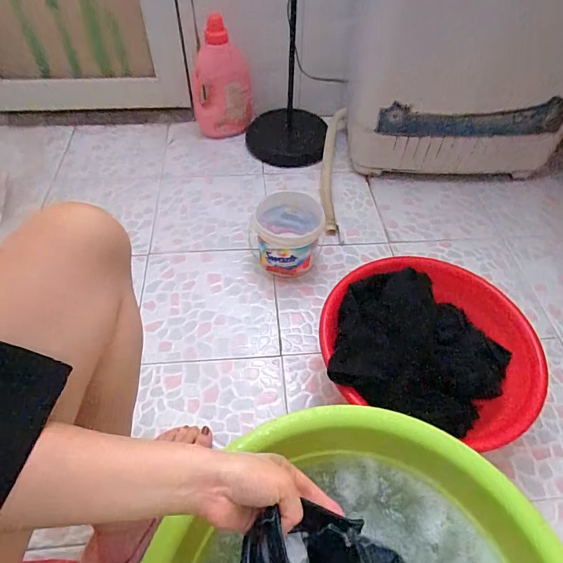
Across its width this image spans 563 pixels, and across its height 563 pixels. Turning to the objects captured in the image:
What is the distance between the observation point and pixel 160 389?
0.77 m

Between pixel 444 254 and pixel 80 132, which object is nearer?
pixel 444 254

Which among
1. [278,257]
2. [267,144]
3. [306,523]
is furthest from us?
[267,144]

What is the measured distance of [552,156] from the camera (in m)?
1.10

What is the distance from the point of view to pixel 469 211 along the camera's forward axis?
1.14 m

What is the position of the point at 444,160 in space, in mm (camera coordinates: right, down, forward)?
(434, -324, 1092)

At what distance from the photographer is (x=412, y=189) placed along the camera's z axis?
1.16 m

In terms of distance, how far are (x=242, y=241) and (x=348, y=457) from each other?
568 mm

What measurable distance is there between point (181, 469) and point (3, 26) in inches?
44.00

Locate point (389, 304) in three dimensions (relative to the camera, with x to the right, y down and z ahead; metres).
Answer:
(0.208, 0.043, 0.787)

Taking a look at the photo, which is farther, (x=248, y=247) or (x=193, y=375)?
(x=248, y=247)

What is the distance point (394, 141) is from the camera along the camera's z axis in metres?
1.07

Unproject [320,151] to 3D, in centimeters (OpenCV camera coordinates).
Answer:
(12.4, -41.0, 129.5)

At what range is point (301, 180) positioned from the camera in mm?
1088

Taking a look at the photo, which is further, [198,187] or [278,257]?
[198,187]

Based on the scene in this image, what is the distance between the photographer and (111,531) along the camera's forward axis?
547 millimetres

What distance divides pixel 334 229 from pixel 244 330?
1.155 ft

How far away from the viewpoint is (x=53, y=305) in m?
0.50

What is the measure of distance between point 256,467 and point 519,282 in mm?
920

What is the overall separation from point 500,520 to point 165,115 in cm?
122.7

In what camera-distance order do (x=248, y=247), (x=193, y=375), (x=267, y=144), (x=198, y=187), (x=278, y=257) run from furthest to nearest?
(x=267, y=144) → (x=198, y=187) → (x=248, y=247) → (x=278, y=257) → (x=193, y=375)

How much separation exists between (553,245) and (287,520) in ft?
3.46

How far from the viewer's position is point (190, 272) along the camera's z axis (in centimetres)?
94.4
